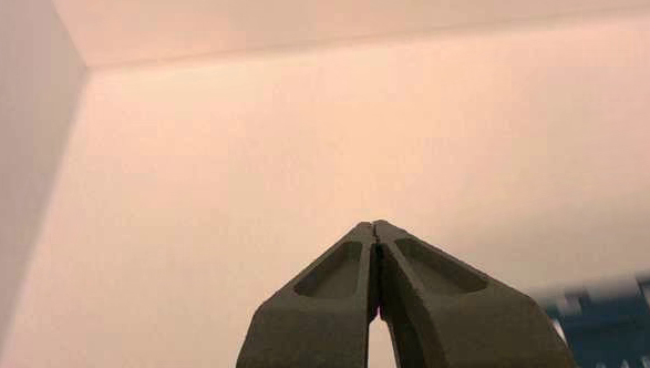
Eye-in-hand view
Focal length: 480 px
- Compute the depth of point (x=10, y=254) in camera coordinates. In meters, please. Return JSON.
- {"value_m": 0.456}
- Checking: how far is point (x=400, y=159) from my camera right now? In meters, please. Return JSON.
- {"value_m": 0.512}
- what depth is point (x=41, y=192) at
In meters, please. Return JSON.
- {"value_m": 0.505}
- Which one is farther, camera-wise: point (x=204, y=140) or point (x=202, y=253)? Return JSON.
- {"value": "point (x=204, y=140)"}
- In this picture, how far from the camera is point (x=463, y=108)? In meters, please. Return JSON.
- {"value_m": 0.544}
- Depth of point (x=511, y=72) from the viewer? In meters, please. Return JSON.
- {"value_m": 0.568}
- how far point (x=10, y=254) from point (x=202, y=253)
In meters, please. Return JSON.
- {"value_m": 0.174}
